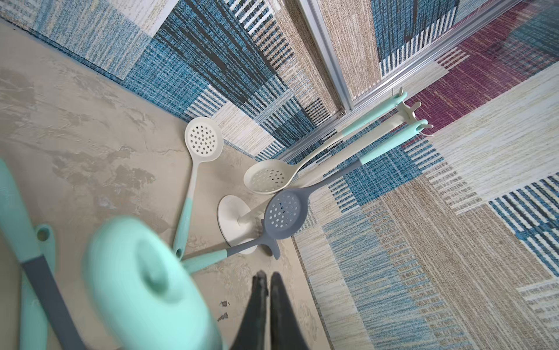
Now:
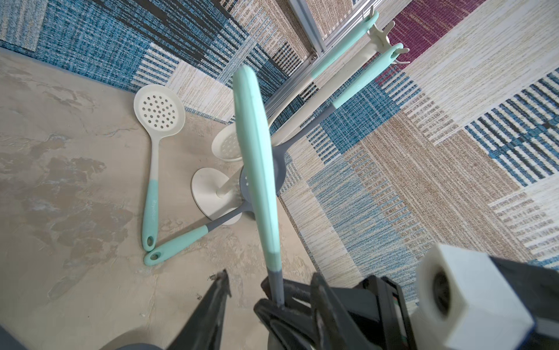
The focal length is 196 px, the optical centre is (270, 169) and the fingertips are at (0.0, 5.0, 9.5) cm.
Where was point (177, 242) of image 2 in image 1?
[199, 260]
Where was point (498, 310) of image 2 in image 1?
out of view
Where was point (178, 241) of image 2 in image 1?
[200, 259]
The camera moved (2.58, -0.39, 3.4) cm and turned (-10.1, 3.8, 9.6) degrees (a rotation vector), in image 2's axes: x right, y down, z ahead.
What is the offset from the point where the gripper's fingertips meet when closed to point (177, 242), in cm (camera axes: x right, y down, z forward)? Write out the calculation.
Match in image 1: (199, 260)
Lens distortion: small
With the camera's turn undone = (199, 260) rotated by (10.1, -3.8, -9.6) degrees = (202, 233)
Parallax in x = 202 − 177 = 25 px
Pixels from centre = 202 − 270 = -68 px
Depth = (focal length × move right − pixels from centre × move ahead) / parallax = (196 × 2.58 − (-68) × 3.4) / 25 = (505.68 − (-231.2)) / 25 = 736.88 / 25 = 29.5 cm
Right of the camera ≈ -14.0 cm
Down from the camera ≈ 10.2 cm
From the fingertips = (right, down, depth) − fingertips = (-14.0, 10.2, 29.5) − (0.0, 5.0, 9.5) = (-14.0, 5.2, 20.0) cm
Between the fingers? no
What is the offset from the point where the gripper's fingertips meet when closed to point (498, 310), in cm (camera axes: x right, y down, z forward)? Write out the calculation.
Match in image 1: out of view, so can't triangulate
Depth ≈ 8.1 cm
Right of the camera ≈ 9.4 cm
Down from the camera ≈ 5.4 cm
From the fingertips = (right, down, depth) − fingertips = (9.4, 5.4, 8.1) − (0.0, 5.0, 9.5) = (9.4, 0.4, -1.4) cm
Between the fingers? no
